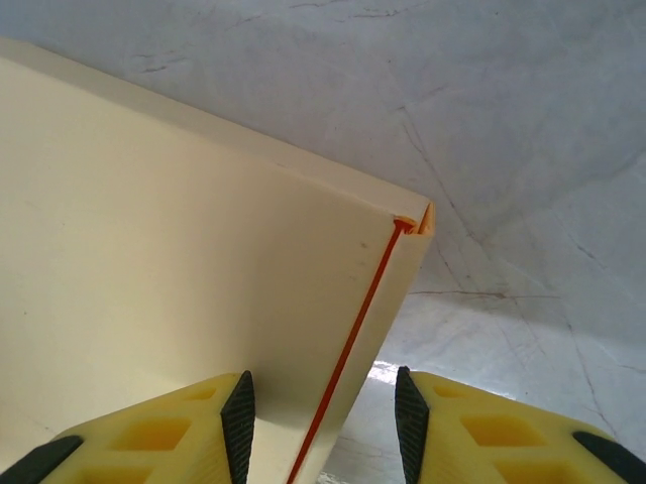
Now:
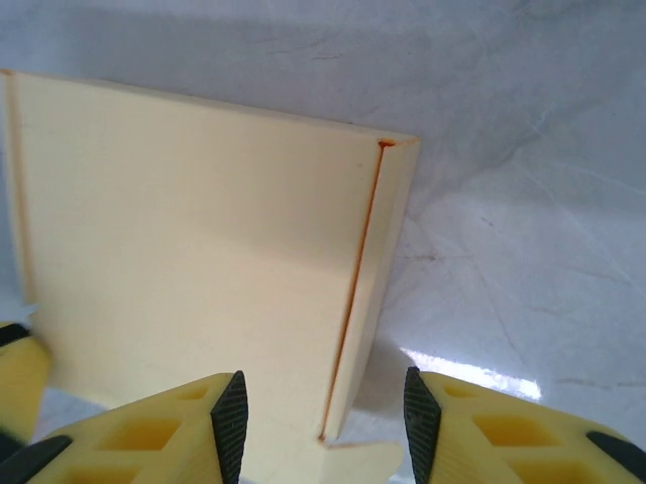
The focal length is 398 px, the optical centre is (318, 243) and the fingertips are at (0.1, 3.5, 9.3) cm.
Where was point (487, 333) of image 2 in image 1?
[568, 397]
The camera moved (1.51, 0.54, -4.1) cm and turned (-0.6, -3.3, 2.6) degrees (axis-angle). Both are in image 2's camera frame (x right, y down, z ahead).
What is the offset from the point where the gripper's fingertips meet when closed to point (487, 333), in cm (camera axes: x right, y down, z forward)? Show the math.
Match in image 1: (568, 397)
Lens distortion: small
With the camera's turn undone = (568, 397) rotated by (0.6, 3.3, -2.6) degrees = (607, 386)
Parallax in x = 607 - 487 = 120 px
Pixels from centre = 607 - 318 = 289 px
Depth = (focal length * move right - pixels from centre * move ahead) / parallax = (398 * 1.51 - 289 * (-4.1)) / 120 = (600.98 - (-1184.9)) / 120 = 1785.88 / 120 = 14.9 cm
Right of the camera = (x - centre x) * depth / focal length = (487 - 318) * 14.9 / 398 = 6.3 cm
Down from the camera = (y - centre y) * depth / focal length = (333 - 243) * 14.9 / 398 = 3.4 cm
From the fingertips = (right, down, depth) - fingertips = (6.3, 3.4, 14.9) - (0.1, 3.5, 9.3) = (6.2, -0.1, 5.6) cm
Between the fingers? no
